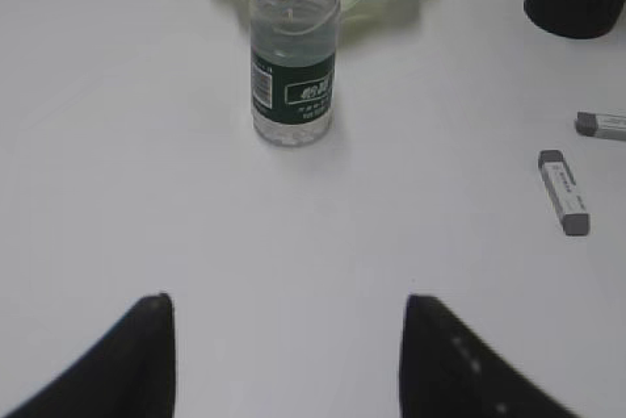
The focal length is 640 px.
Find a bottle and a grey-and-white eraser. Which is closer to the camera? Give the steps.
Bottle: at (295, 8), depth ≈ 39.7 cm
Grey-and-white eraser: at (555, 172), depth ≈ 44.5 cm
Depths: 39.7 < 44.5
Answer: bottle
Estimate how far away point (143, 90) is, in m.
0.52
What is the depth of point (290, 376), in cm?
36.0
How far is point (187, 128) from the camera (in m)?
0.49
